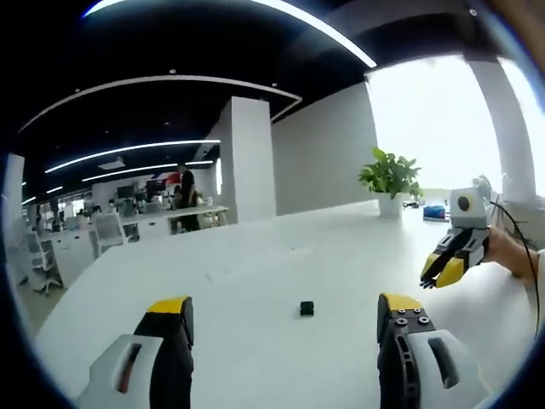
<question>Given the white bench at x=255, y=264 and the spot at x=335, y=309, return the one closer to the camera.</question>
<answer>the spot at x=335, y=309</answer>
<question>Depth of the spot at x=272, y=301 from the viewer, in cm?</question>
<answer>around 27.2 cm</answer>
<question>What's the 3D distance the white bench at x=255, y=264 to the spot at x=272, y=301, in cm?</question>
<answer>around 16.4 cm</answer>
